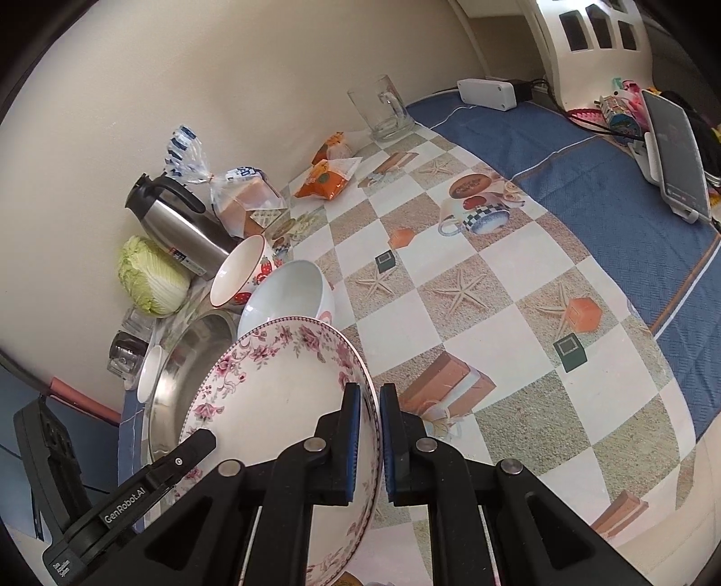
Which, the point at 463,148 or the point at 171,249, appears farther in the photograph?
the point at 171,249

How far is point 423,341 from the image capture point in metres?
0.22

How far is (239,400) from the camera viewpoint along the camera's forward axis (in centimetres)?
18.7

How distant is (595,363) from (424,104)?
54.9cm

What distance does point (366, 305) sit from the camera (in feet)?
0.89

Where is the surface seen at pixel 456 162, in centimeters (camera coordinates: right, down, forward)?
(11.6, -19.8, 30.1)

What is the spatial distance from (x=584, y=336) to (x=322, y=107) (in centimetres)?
59.3

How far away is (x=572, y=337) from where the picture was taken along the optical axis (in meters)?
0.16

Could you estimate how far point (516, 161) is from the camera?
9.98 inches

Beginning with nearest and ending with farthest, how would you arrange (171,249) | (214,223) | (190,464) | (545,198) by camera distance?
(190,464) → (545,198) → (171,249) → (214,223)

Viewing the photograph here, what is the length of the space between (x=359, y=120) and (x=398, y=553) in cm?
69.0

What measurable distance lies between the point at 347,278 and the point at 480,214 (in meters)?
0.16

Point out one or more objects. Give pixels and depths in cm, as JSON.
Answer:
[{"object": "table", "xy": [473, 315], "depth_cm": 20.8}]

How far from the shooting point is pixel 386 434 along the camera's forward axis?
86mm

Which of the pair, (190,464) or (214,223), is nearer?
(190,464)

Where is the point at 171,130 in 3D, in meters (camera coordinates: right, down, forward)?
(-0.414, -0.401, 0.378)

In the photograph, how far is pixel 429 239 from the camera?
267 mm

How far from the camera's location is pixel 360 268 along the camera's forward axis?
0.977ft
